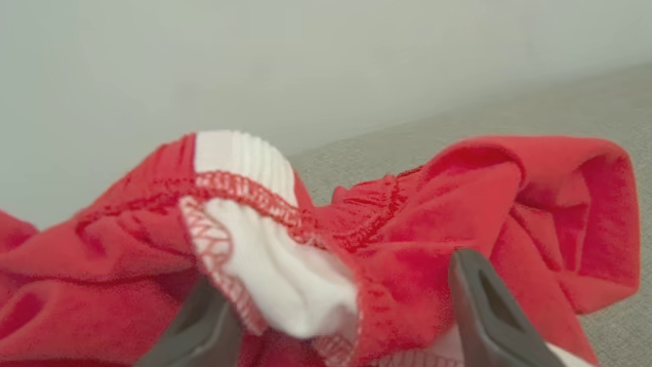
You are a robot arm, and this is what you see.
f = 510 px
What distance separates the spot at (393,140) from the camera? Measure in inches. Looks like 12.5 in.
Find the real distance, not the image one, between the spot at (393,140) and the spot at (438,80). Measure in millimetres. They're about 231 mm apart.
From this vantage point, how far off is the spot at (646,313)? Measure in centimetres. I'd say 19.2 cm.
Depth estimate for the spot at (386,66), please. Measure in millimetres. Looks like 494 mm.
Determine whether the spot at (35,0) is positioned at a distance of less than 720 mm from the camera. Yep.
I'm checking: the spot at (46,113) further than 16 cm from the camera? Yep.
